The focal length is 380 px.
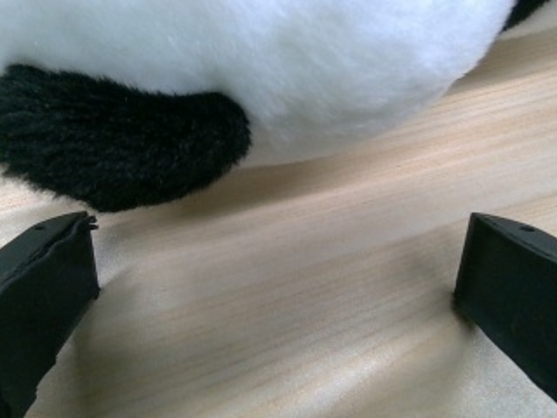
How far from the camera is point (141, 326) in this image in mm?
90

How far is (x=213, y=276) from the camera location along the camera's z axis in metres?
0.098

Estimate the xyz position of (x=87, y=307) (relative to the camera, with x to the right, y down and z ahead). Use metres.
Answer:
(-0.043, 0.022, 0.081)

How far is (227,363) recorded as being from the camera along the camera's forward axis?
0.088 meters

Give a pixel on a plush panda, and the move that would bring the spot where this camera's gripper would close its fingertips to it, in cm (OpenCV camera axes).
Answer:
(223, 79), offset (-0.8, -2.6, -5.6)

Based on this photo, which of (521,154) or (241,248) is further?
(521,154)

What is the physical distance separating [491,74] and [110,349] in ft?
0.508

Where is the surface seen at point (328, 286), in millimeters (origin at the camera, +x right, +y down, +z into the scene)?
(13, 20, 100)

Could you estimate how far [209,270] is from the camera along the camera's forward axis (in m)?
0.099

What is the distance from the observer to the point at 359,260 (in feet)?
0.341

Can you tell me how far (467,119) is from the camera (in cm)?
13.2

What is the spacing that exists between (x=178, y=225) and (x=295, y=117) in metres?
0.054

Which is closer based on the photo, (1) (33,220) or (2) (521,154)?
(1) (33,220)

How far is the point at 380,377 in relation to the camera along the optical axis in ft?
0.296

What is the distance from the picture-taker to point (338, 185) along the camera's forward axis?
0.115 metres

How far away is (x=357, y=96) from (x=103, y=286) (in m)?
0.076

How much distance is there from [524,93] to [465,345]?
9.6cm

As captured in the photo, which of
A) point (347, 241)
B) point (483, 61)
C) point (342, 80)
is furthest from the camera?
point (483, 61)
